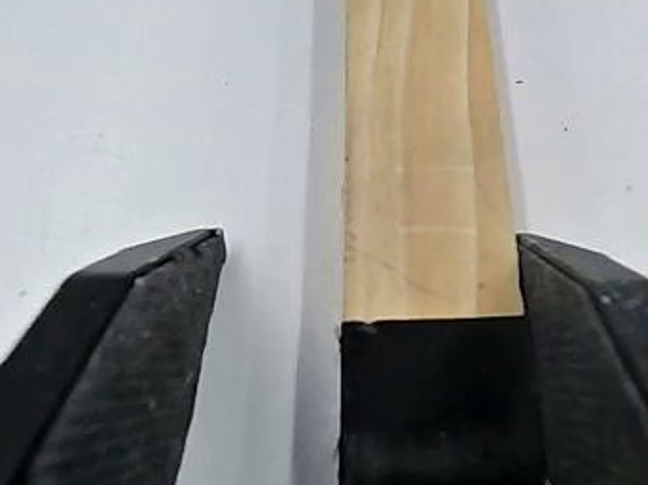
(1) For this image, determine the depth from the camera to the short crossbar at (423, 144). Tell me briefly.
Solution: That's 102 millimetres.
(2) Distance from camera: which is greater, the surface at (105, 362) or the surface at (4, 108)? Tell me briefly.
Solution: The surface at (4, 108), I'd say.
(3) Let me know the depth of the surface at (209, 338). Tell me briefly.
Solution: Roughly 105 millimetres.
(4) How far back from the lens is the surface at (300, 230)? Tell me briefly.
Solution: Maybe 112 millimetres.
